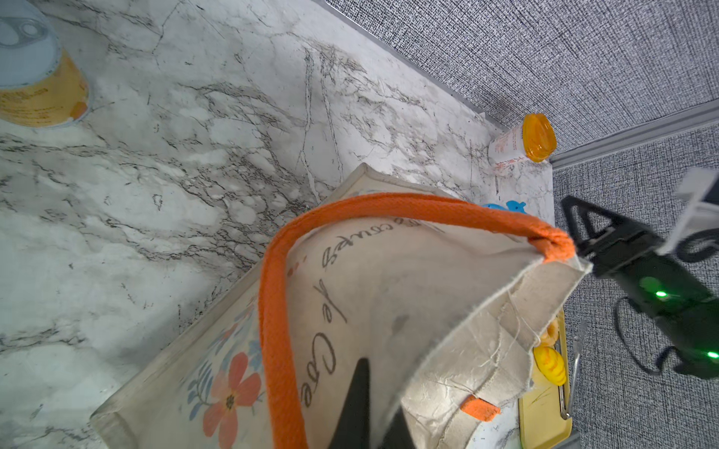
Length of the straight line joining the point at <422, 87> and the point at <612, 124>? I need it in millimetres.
541 millimeters
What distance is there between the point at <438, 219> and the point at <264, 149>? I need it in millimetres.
280 millimeters
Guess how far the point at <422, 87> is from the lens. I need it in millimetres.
499 millimeters
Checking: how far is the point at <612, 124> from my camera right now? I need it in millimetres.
647 millimeters
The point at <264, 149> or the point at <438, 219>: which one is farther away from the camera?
The point at <264, 149>
